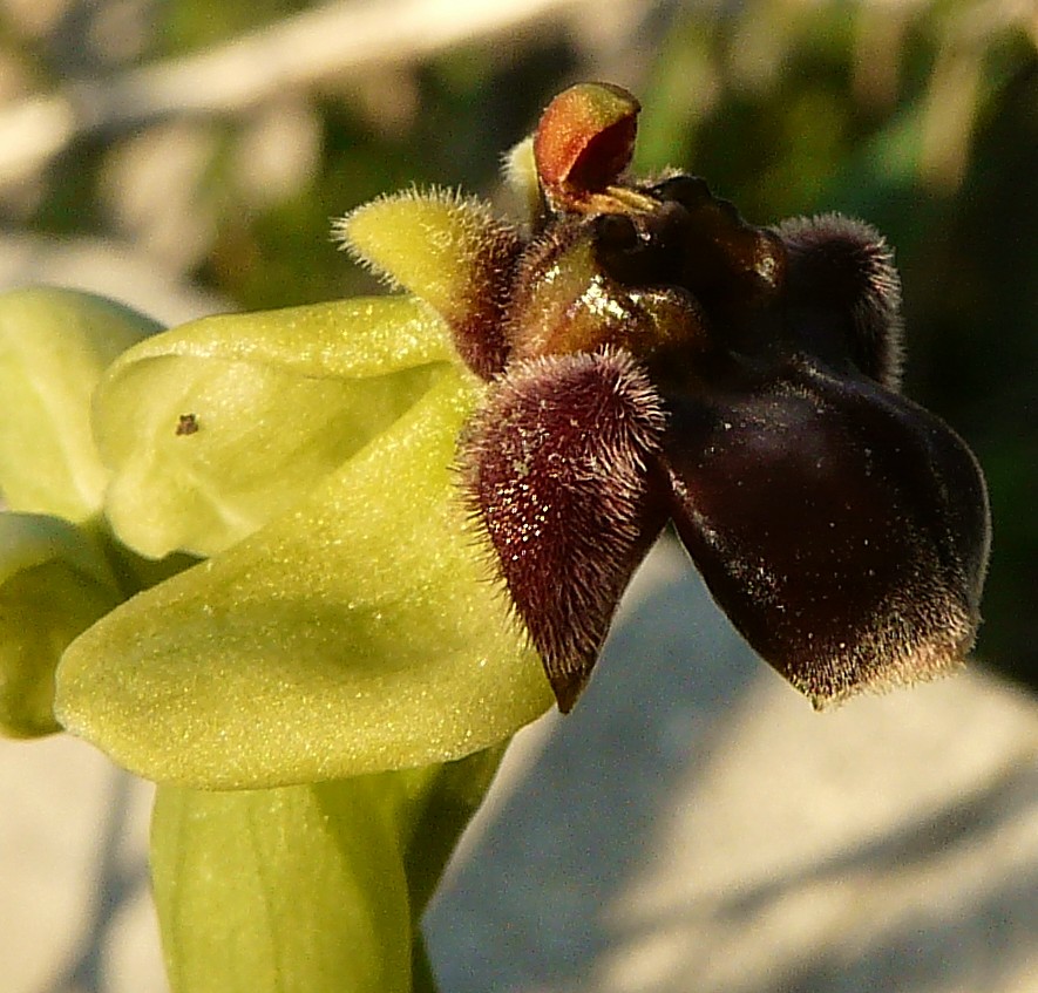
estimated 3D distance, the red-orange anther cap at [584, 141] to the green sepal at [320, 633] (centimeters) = 1.0
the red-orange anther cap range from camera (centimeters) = 4.3
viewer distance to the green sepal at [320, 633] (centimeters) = 4.4
